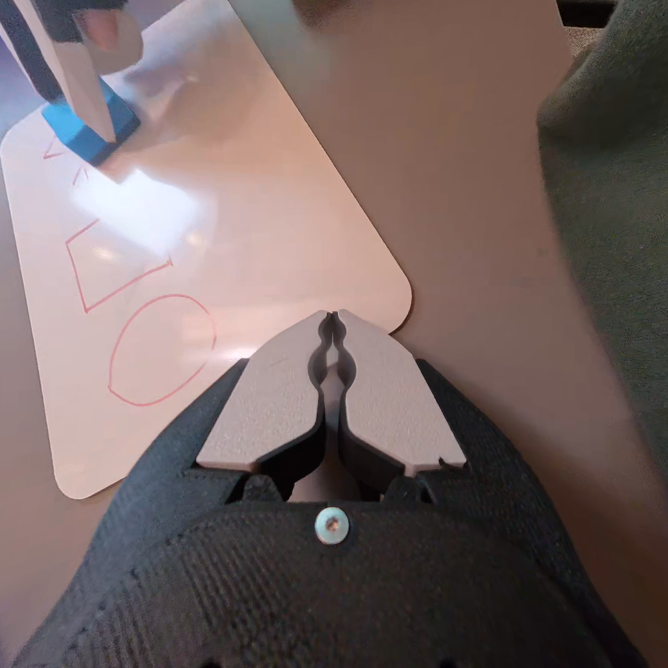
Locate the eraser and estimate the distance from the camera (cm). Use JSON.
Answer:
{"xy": [82, 140], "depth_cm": 19.5}

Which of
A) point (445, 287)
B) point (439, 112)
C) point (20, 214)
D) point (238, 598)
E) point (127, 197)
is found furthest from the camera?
point (20, 214)

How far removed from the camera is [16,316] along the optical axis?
0.661 feet

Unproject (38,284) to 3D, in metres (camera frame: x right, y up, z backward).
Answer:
(-0.214, 0.036, -0.203)

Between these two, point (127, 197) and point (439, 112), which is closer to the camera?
point (439, 112)

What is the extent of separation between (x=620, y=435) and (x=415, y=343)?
0.088m

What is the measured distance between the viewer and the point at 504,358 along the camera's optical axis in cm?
13.0

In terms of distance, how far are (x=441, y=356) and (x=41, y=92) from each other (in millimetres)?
320

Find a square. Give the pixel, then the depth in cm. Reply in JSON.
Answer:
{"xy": [74, 267], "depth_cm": 19.8}

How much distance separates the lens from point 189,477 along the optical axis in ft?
0.200

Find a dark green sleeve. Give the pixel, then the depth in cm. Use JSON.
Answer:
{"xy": [614, 180], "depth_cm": 12.7}

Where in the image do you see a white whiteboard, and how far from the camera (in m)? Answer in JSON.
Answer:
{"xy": [253, 224], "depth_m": 0.173}

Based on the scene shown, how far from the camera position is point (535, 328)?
0.425 ft

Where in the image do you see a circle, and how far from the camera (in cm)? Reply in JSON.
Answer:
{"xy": [119, 346], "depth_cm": 17.6}

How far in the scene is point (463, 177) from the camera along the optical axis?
0.152 metres

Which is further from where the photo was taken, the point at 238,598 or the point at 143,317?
the point at 143,317

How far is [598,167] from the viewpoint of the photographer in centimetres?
13.1

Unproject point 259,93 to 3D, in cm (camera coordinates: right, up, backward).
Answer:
(-5.2, 16.7, -19.4)

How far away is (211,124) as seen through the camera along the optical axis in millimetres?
198

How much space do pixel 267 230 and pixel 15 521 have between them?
0.754 ft

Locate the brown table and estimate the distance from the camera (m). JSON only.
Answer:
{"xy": [452, 180], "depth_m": 0.152}

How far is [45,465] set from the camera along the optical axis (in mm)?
170

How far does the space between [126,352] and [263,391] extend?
142 millimetres
